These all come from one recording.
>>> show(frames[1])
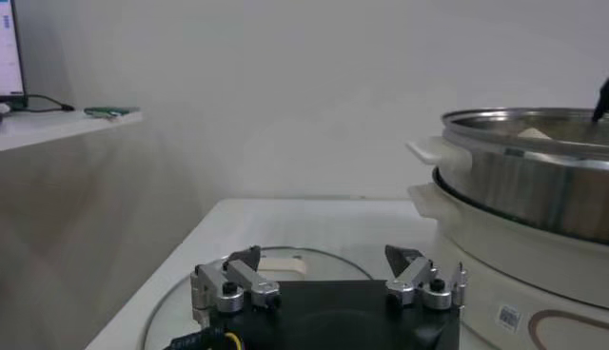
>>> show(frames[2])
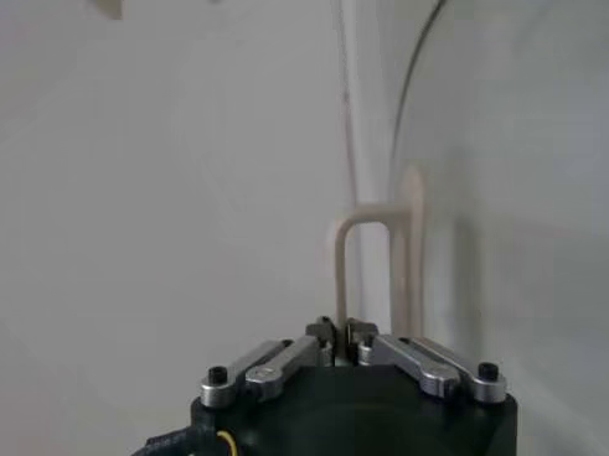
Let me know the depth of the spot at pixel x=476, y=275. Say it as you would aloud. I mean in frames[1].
twelve inches
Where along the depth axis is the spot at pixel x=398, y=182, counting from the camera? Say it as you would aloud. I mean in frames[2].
thirteen inches
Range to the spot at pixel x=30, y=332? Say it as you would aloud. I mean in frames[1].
thirty-six inches
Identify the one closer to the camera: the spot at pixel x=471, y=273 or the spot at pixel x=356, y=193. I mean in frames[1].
the spot at pixel x=471, y=273
